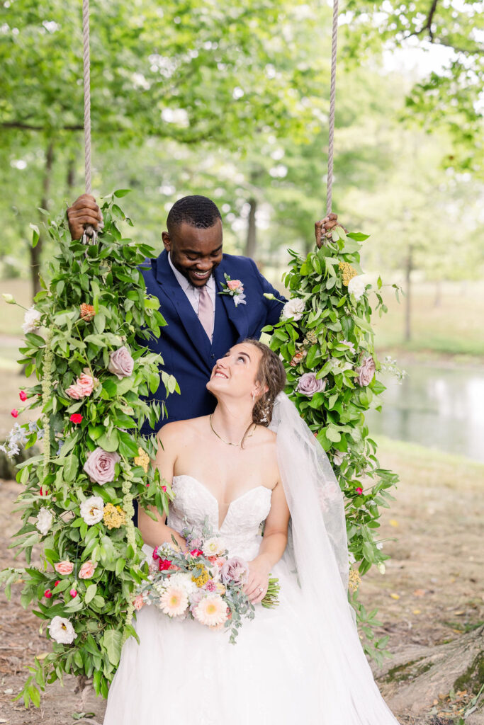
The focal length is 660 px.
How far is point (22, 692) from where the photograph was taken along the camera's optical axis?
2.60 m

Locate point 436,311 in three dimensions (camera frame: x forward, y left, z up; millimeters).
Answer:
(29953, -8796, 2287)

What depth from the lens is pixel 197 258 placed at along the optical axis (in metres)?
2.96

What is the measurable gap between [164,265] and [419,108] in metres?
4.93

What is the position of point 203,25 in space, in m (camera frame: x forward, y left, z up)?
(8.09, 0.48, 4.12)

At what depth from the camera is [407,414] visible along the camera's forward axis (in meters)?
13.9

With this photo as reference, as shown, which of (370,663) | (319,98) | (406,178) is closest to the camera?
(370,663)

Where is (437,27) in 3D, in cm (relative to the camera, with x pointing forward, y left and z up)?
(595, -175, 300)

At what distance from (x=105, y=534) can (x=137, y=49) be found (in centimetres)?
757

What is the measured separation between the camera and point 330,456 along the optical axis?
10.3 feet

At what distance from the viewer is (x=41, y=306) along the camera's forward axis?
2404 millimetres

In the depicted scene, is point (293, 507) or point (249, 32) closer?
point (293, 507)

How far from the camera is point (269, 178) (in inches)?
868

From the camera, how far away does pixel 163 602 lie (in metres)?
2.49

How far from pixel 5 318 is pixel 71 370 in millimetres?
33110

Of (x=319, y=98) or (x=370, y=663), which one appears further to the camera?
(x=319, y=98)

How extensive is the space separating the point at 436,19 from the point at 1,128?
6.01 m

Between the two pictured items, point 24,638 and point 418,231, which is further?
point 418,231

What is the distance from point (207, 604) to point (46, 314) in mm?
1228

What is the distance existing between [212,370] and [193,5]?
21.6ft

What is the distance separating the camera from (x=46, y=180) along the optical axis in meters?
13.9

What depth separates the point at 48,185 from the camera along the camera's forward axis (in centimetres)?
1387

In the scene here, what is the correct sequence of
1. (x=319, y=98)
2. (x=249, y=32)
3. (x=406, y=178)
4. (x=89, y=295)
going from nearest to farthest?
(x=89, y=295)
(x=249, y=32)
(x=319, y=98)
(x=406, y=178)
